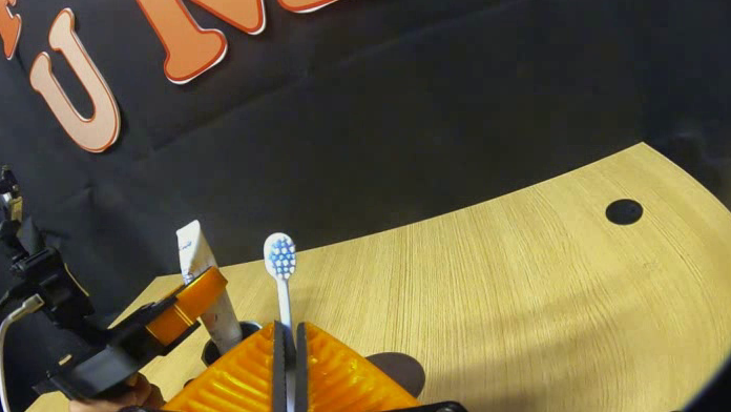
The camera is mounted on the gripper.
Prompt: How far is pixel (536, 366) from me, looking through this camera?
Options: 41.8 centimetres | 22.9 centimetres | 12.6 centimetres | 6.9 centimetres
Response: 22.9 centimetres

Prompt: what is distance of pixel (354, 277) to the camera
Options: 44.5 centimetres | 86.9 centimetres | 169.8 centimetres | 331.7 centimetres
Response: 44.5 centimetres

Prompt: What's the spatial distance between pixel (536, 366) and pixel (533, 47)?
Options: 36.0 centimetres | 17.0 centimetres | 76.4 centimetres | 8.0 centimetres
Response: 36.0 centimetres

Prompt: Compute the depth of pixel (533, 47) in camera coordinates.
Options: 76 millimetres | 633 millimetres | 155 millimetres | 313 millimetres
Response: 313 millimetres

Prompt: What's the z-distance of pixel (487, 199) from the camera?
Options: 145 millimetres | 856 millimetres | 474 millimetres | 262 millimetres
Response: 474 millimetres

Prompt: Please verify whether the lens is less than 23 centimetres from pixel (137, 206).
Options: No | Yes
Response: No

